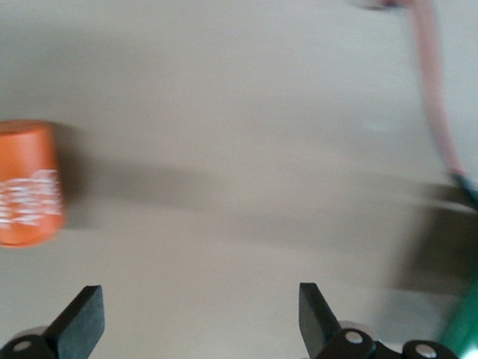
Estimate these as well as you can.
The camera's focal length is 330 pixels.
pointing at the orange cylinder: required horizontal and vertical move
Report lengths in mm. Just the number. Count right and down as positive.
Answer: -124, -66
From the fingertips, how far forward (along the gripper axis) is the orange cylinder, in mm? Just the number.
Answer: 49
